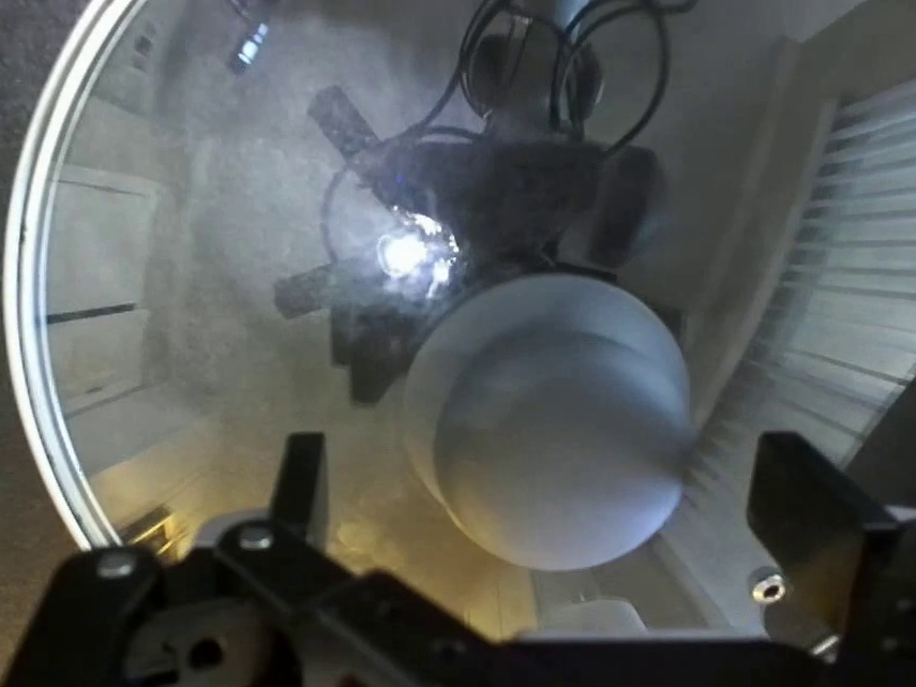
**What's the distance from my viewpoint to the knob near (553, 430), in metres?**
0.145m

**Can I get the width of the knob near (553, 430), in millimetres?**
58mm

